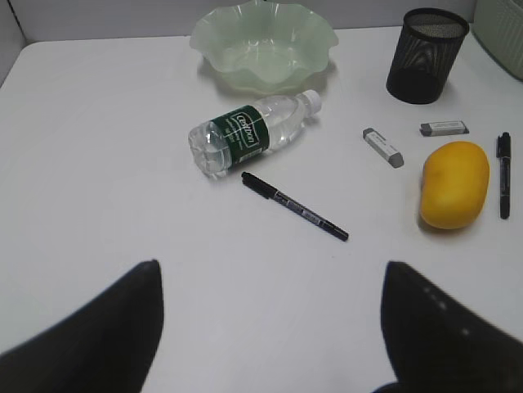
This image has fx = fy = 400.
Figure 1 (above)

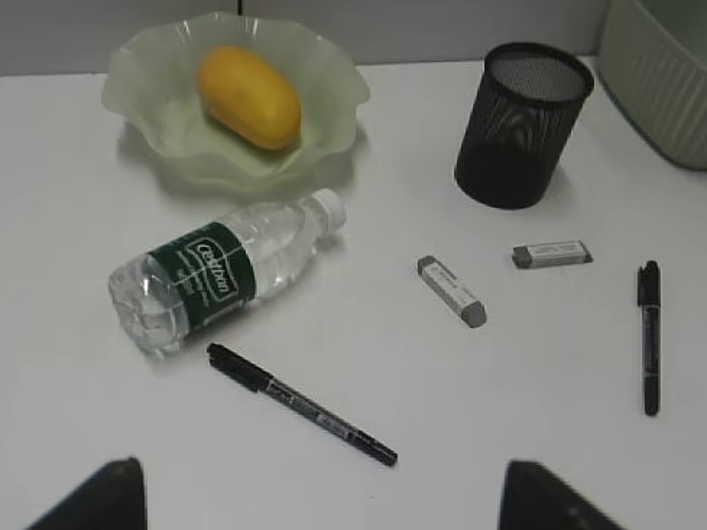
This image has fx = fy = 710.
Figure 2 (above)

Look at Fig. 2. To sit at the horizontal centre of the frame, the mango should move right.
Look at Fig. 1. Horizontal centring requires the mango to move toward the left.
